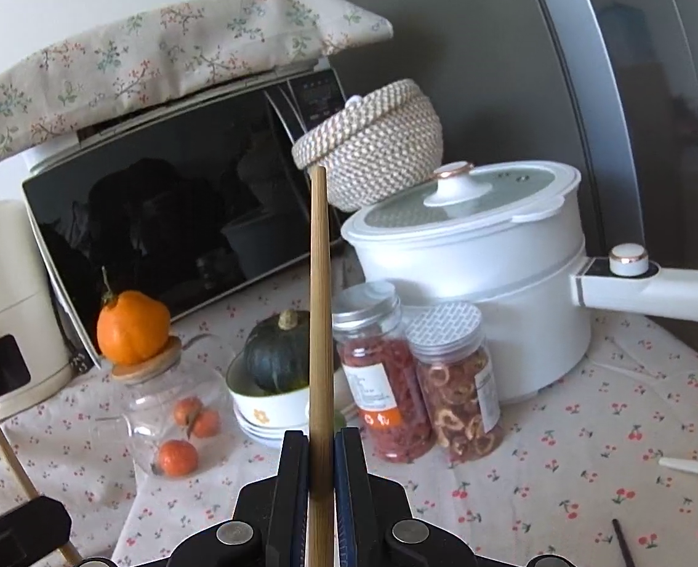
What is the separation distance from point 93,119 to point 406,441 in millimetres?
483

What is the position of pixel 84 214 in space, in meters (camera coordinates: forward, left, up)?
(0.478, 0.318, 0.089)

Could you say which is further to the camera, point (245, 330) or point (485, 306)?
point (245, 330)

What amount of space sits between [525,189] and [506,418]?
8.05 inches

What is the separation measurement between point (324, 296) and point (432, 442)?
0.282 metres

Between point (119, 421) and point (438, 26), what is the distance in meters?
0.776

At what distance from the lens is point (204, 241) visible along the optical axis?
569 millimetres

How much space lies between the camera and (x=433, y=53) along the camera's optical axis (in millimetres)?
682

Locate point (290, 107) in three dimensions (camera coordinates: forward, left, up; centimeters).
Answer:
(58.5, 7.7, 24.2)

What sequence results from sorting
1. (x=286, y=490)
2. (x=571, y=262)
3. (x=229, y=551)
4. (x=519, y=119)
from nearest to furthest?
(x=229, y=551) < (x=286, y=490) < (x=571, y=262) < (x=519, y=119)

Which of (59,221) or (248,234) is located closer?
(59,221)

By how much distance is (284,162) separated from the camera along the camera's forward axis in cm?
60.9

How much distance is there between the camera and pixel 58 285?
46.9 centimetres

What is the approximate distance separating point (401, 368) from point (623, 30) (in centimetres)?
55.6

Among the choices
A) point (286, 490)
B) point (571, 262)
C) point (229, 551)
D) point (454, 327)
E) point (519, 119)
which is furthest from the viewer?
point (519, 119)

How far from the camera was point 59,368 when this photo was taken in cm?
54.9

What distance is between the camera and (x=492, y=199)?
1.243 ft

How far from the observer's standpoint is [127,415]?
1.359ft

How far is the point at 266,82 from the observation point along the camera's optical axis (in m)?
0.571

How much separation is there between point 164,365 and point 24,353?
27.0cm

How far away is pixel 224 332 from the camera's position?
2.010 feet

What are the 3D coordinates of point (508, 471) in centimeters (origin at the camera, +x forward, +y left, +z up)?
(32.1, -12.8, -14.6)
